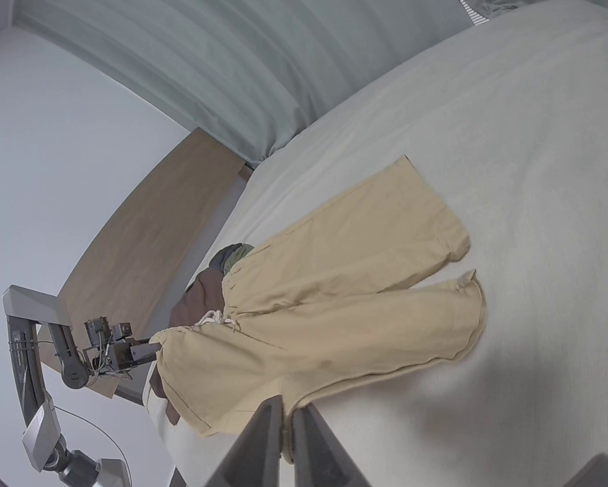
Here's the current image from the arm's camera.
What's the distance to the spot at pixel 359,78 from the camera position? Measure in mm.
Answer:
982 millimetres
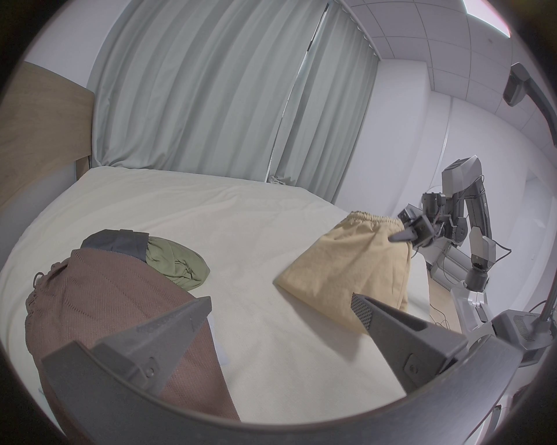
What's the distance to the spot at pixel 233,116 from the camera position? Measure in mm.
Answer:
966 millimetres
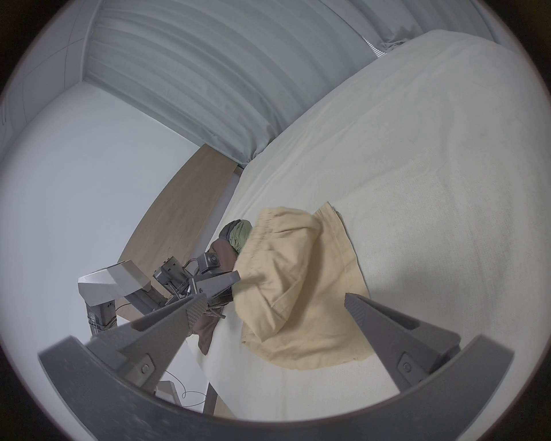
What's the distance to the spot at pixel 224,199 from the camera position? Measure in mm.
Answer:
1200 millimetres
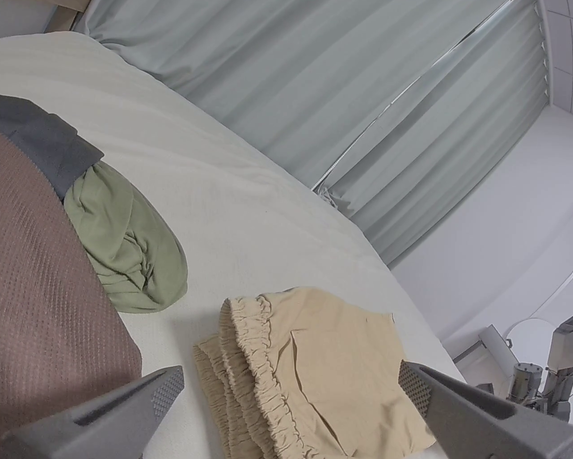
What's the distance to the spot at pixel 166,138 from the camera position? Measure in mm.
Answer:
411 millimetres
